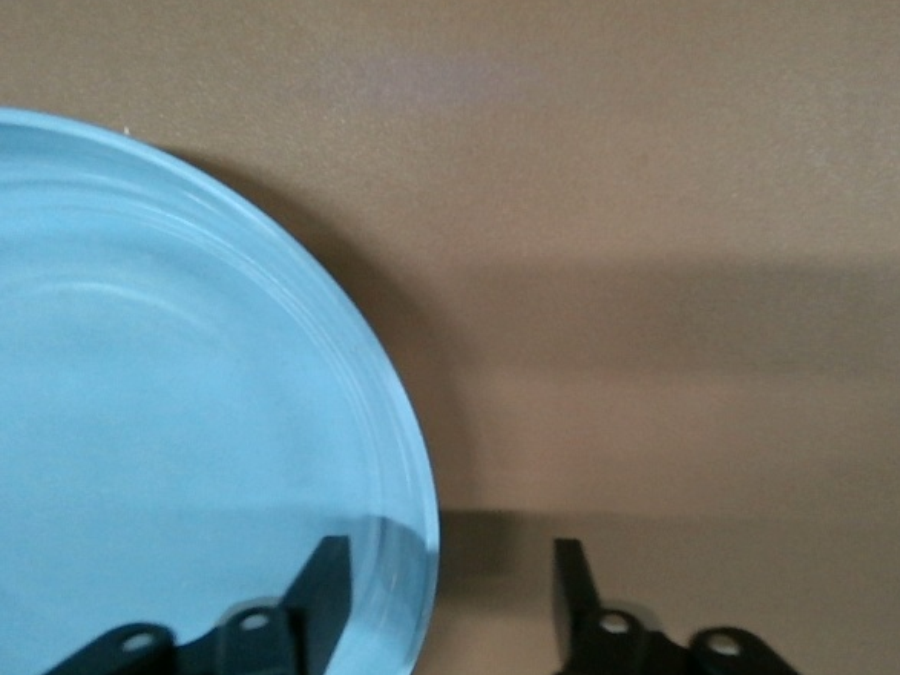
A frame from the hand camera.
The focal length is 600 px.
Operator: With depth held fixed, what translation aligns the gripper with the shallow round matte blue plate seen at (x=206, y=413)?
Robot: Left: 6.8cm; up: 4.3cm
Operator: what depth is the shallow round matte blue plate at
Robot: Around 16.2cm
